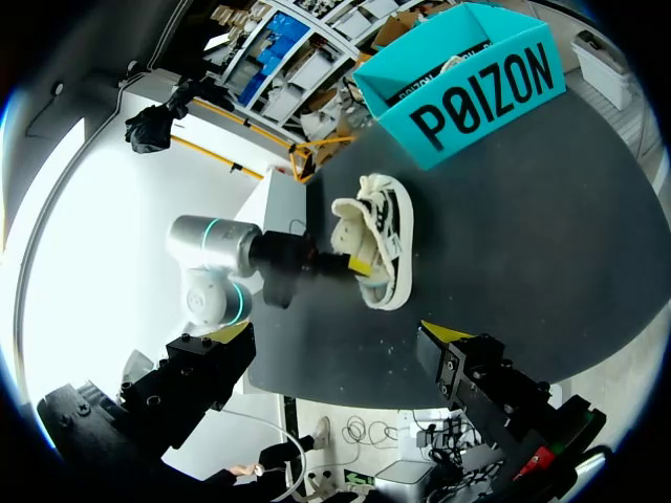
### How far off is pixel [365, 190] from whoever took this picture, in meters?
0.385

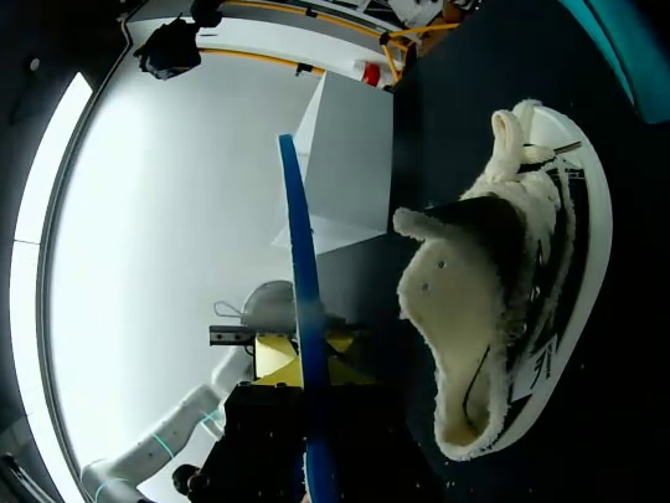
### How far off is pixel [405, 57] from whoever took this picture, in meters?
1.611

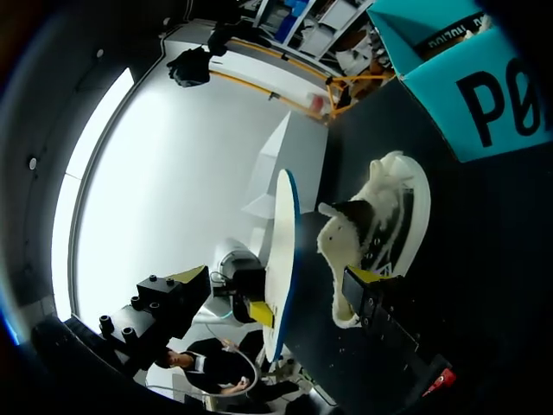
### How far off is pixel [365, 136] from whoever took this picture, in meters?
0.363

